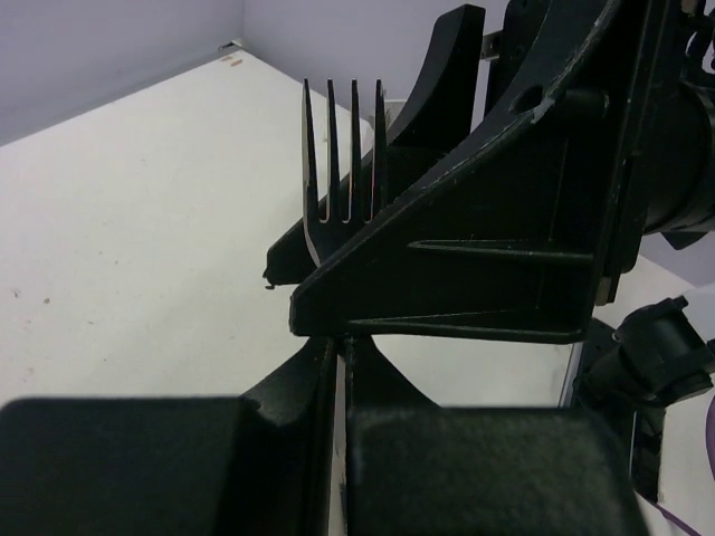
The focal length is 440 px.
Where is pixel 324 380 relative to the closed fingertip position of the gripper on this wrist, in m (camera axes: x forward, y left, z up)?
(-0.058, 0.000, 0.002)

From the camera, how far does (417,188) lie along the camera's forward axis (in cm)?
11.3

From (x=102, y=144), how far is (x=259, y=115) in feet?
0.74

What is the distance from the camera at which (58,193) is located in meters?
0.48

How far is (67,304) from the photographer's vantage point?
0.41m

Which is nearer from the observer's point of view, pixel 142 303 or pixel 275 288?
pixel 142 303

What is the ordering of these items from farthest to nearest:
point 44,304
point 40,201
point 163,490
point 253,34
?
point 253,34
point 40,201
point 44,304
point 163,490

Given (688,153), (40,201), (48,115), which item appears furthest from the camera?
(48,115)

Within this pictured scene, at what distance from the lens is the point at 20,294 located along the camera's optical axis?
40.2cm

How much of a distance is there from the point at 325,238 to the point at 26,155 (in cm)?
53.8

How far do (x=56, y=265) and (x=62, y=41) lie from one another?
306 mm

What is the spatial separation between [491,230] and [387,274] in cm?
3.1

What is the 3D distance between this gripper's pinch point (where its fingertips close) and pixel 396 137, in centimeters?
7.6

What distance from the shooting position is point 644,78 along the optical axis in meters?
0.10

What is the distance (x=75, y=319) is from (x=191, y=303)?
4.04 inches

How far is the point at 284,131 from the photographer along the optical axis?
0.66 metres

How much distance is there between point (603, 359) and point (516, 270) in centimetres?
43.6

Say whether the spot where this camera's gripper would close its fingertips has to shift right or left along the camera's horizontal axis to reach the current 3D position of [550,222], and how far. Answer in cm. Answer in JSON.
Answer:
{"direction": "right", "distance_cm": 6.0}

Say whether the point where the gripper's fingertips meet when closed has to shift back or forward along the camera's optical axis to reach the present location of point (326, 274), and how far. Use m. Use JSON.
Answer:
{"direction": "back", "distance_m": 0.039}

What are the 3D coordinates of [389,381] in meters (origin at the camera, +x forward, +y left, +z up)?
(0.089, -0.005, -0.022)

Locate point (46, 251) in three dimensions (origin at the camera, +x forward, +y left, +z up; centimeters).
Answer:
(43.6, 32.2, 2.0)

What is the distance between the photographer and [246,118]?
65.4 cm

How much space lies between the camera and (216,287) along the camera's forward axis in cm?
46.4

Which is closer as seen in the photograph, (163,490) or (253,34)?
(163,490)

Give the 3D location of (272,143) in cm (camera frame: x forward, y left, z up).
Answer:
(63.6, 13.5, 18.7)

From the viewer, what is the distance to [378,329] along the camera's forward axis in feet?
0.38

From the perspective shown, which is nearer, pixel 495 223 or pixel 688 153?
pixel 495 223
